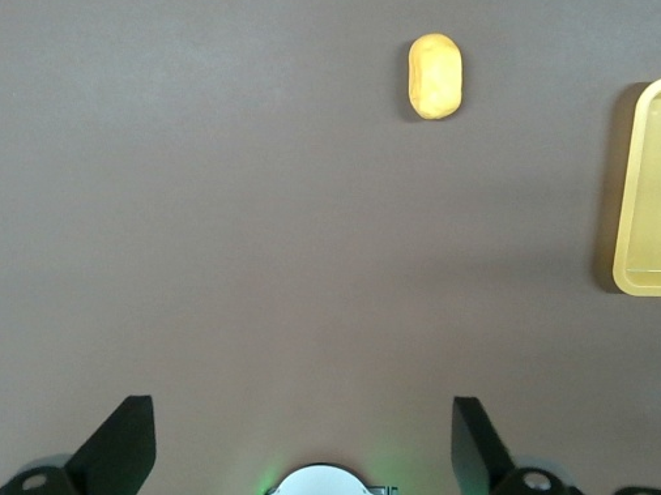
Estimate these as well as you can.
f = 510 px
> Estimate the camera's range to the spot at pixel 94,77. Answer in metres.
Approximately 0.624 metres.
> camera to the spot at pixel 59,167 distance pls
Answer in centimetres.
Approximately 65.6 centimetres.
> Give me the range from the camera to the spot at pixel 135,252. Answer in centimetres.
Approximately 67.8 centimetres.
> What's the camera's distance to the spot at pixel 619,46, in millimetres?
Approximately 574 millimetres.
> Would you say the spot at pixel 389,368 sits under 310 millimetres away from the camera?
No.
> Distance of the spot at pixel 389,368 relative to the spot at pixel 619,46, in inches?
Approximately 19.2 inches.
